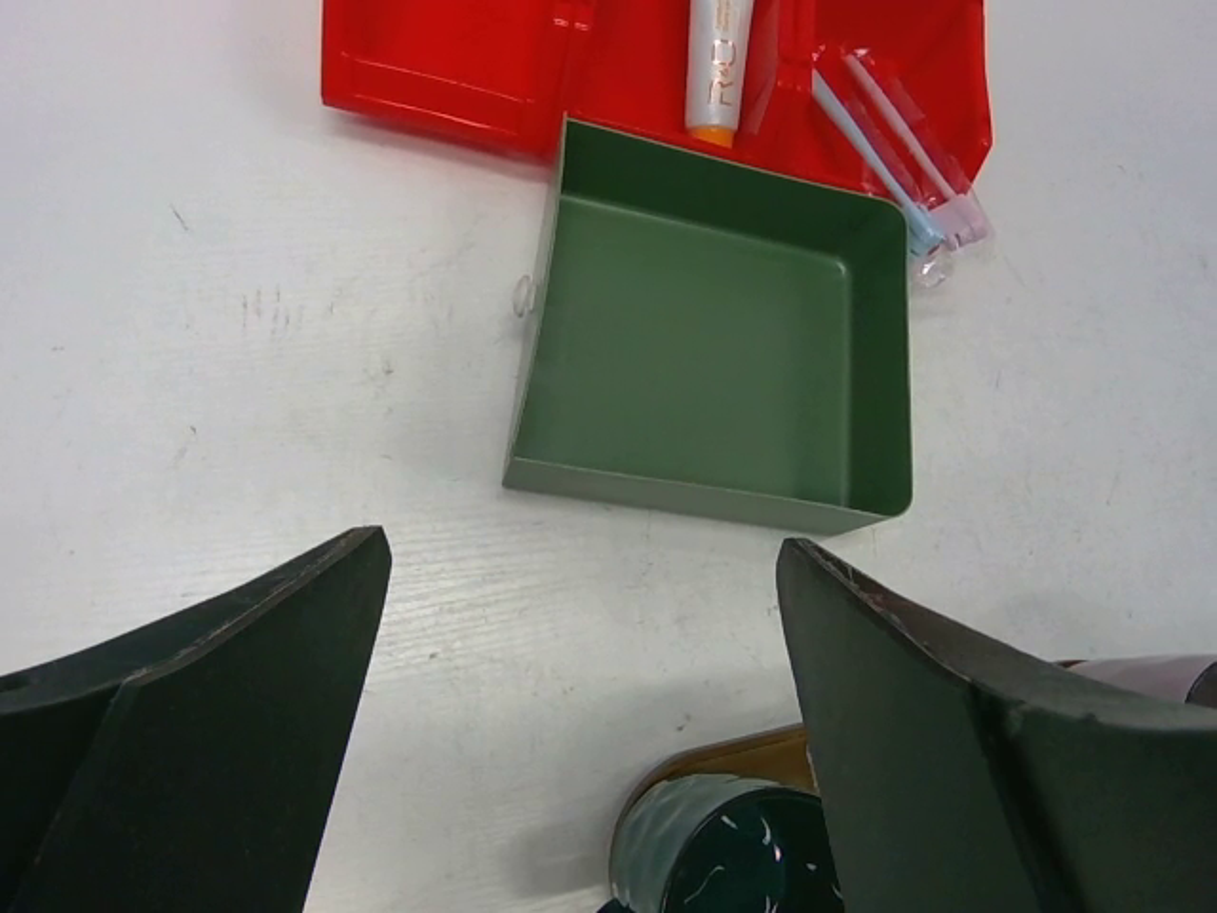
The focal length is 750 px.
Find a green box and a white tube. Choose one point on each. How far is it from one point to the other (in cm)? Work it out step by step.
Green box: pixel (715, 371), depth ≈ 42.6 cm
White tube: pixel (715, 77), depth ≈ 42.3 cm
Offset in the image plane ≈ 16.8 cm
Depth offset = 42.6 - 42.3 = 0.3 cm
Total distance = sqrt(offset in the image plane^2 + depth offset^2) = sqrt(16.8^2 + 0.3^2) = 16.8 cm
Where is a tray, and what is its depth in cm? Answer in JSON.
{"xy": [539, 61], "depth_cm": 39.0}
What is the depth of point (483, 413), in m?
0.391
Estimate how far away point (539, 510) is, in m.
0.383
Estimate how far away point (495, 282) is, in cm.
41.2
